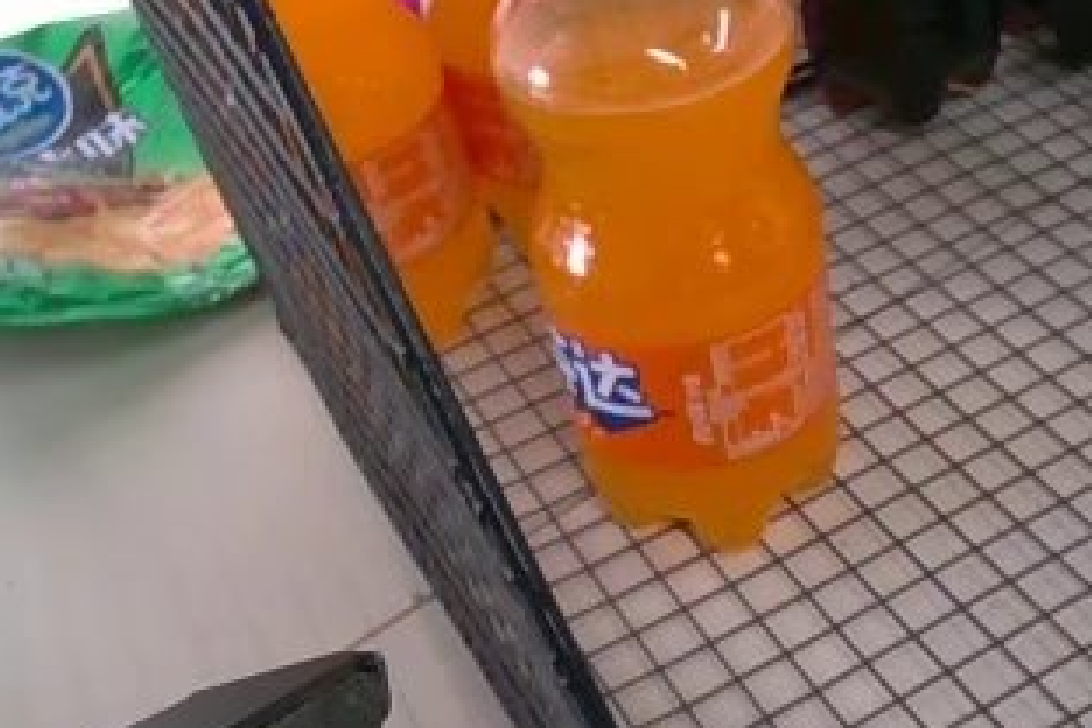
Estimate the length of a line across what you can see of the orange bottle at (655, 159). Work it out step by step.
True size ≈ 4.7 cm
Opposite edges: (538, 175), (784, 142)
Size in the image = √((784 − 538)² + (175 − 142)²) = 248 px
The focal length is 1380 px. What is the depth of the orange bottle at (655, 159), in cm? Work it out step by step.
Depth = focal length × true size / size in the image = 1380 × 4.7 / 248 = 26.2 cm
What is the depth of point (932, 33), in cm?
39.4
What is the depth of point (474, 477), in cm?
17.8
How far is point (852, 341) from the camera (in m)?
0.370
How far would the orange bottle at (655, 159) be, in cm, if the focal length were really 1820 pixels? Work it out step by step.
Depth = focal length × true size / size in the image = 1820 × 4.7 / 248 = 34.5 cm
